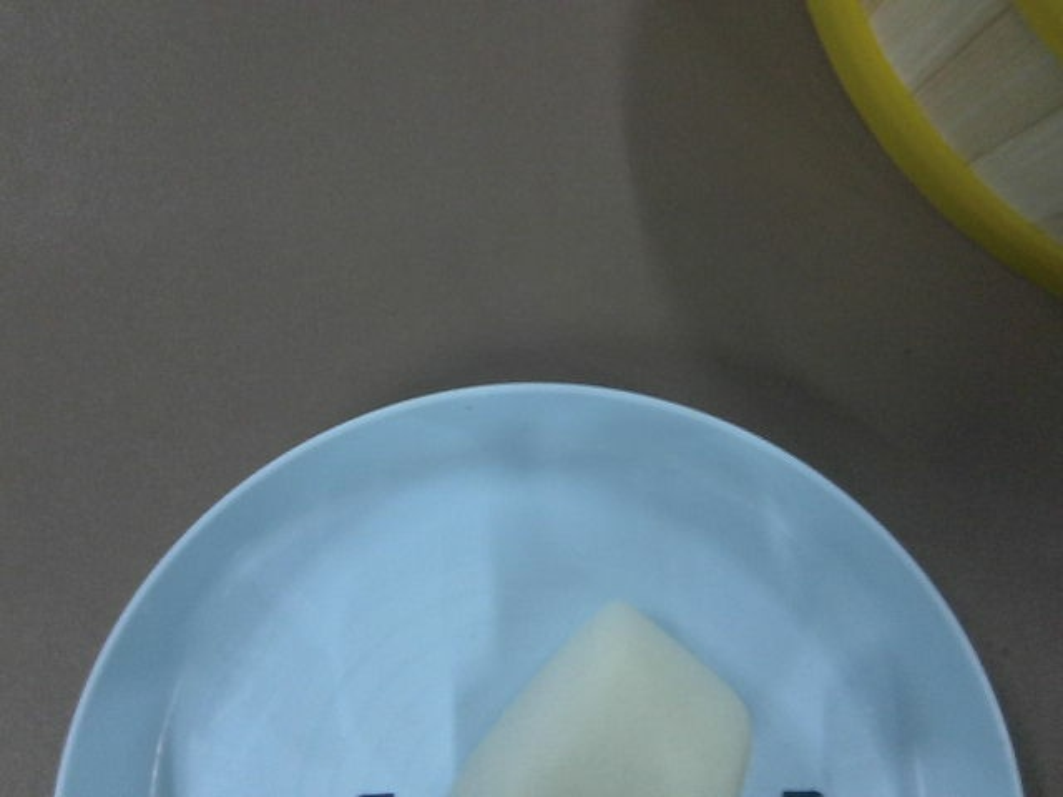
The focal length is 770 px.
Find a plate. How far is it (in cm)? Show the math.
Pixel: (334, 635)
Opposite edges: (140, 590), (934, 590)
Size in pixels = 934 - 140 = 794 px
Physical size ≈ 14.9 cm
Distance from the camera = focal length · physical size / size in pixels = 770 · 14.9 / 794 = 14.4 cm
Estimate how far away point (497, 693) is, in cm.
15.9
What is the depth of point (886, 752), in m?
0.15
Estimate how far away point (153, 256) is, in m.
0.17
